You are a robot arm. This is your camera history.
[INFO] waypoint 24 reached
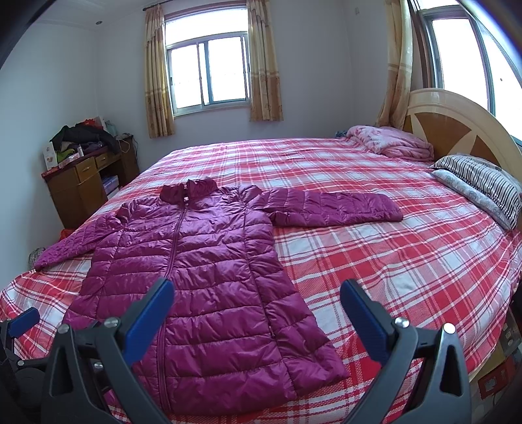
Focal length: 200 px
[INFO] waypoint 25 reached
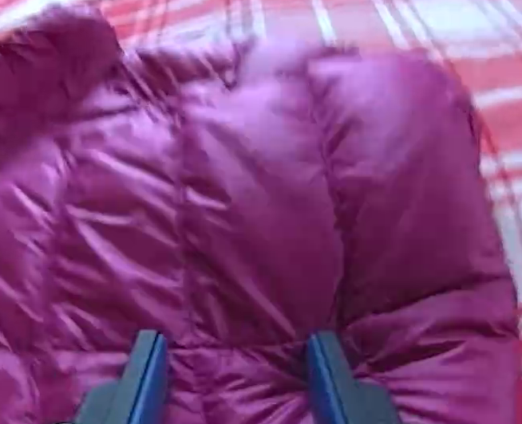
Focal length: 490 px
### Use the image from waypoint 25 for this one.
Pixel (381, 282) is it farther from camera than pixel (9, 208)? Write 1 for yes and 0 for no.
0

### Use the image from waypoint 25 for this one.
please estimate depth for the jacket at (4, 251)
16.2cm

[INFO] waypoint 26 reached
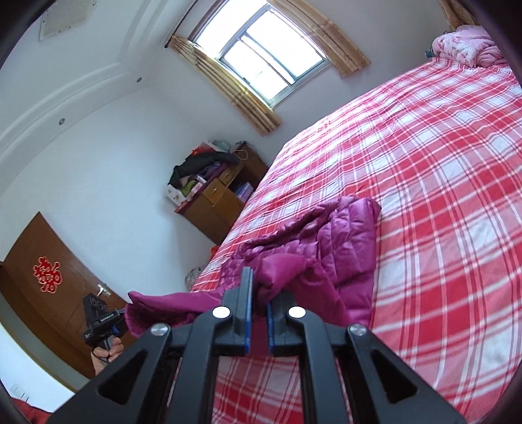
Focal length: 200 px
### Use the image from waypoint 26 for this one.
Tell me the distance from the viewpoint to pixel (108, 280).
160.1cm

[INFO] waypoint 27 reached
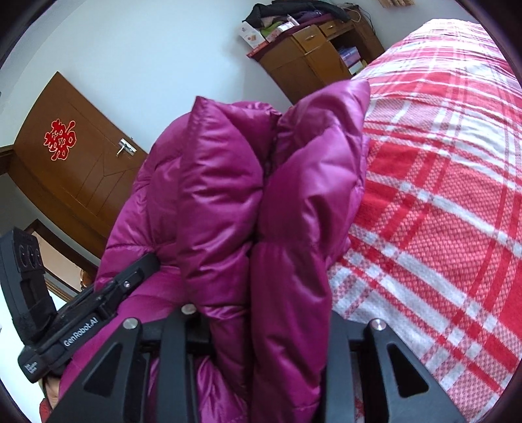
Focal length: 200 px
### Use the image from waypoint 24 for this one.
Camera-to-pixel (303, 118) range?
207.6cm

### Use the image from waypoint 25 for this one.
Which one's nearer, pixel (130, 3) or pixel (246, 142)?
pixel (246, 142)

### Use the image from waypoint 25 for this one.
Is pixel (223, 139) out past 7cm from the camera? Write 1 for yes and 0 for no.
1

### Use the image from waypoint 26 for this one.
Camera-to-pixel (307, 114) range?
198.6cm

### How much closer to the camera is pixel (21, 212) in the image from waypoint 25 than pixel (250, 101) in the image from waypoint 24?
182.9cm

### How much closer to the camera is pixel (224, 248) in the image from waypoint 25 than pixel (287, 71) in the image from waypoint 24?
164.1cm

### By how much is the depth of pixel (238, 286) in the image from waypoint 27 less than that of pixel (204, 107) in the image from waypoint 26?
229.5cm

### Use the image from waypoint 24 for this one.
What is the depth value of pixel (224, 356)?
21.4cm

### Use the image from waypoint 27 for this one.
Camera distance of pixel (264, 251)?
7.9cm

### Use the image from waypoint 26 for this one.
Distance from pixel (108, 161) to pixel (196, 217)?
133.3cm

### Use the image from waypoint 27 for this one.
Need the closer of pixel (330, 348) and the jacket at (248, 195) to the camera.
pixel (330, 348)

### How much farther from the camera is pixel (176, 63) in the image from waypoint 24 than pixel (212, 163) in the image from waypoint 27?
163.5cm

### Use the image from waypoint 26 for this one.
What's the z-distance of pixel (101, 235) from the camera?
166.9cm

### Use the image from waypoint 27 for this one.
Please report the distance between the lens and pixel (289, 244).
7.2cm

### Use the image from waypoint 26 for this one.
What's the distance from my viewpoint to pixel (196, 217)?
220.8cm

